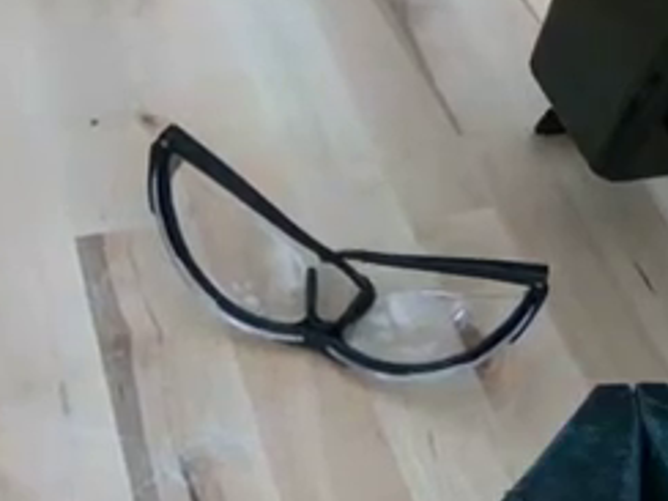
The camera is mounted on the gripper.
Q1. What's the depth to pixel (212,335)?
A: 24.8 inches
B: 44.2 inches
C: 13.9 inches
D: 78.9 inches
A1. C

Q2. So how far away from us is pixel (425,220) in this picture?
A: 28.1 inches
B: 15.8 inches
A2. B

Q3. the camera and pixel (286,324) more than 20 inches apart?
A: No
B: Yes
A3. A

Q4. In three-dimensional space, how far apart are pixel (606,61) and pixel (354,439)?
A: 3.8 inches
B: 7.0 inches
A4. B

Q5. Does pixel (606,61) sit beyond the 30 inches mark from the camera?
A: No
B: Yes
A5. A

